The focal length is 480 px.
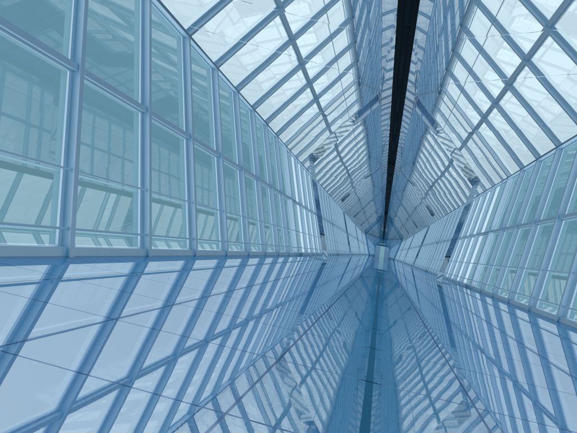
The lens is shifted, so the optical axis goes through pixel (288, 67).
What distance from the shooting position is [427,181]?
20.4 metres

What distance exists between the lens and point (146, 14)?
880 centimetres

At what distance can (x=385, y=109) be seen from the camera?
1047cm

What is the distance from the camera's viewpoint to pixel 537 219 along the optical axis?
1356cm

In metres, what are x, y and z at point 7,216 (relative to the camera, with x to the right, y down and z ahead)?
(-22.95, 12.10, 38.89)

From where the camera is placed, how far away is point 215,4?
8315mm

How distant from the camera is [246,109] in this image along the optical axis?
1379 inches

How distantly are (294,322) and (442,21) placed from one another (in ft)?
13.6

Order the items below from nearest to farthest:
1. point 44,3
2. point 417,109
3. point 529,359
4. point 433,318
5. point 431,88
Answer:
point 529,359
point 433,318
point 431,88
point 417,109
point 44,3

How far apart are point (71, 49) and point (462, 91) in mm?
6789

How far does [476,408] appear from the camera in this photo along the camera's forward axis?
2.35m

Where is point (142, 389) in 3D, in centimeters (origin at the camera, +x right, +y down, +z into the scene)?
(-55, 121, 180)

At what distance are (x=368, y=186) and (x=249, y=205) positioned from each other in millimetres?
7614

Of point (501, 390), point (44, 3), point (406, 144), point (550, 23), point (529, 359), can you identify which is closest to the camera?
point (501, 390)

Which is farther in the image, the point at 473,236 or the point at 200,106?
the point at 200,106

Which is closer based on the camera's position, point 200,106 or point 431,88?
point 431,88

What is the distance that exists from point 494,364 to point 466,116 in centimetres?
764

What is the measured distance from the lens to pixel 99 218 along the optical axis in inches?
1345

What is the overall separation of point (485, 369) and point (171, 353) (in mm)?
2321

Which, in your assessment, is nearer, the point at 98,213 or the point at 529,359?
the point at 529,359

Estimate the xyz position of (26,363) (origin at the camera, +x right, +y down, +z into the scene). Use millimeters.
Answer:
(-1013, 1141, 1843)

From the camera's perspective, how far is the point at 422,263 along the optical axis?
3669cm

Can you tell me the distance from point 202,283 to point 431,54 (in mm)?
4595
